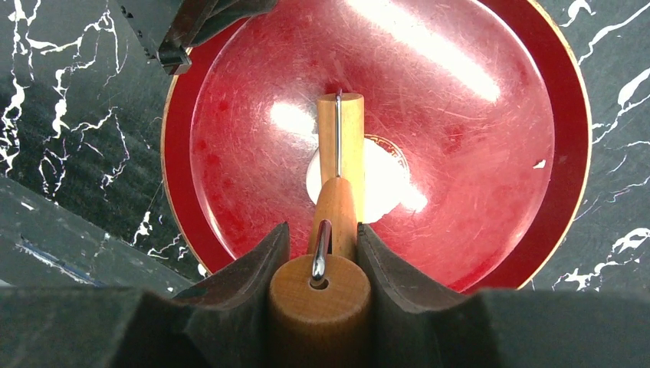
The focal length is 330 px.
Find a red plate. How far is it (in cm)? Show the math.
Location: (431, 57)
Edges: (162, 145), (589, 145)
Apparent size = 589 − 162 = 427 px
True size ≈ 29.6 cm
Distance from the camera = focal length × true size ÷ apparent size = 330 × 29.6 ÷ 427 = 22.9 cm
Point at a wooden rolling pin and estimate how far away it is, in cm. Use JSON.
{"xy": [319, 291], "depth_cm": 9.2}
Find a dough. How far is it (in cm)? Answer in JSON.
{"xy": [386, 175], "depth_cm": 24.9}
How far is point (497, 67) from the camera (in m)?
0.223
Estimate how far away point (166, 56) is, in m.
0.144
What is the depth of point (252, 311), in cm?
7.7
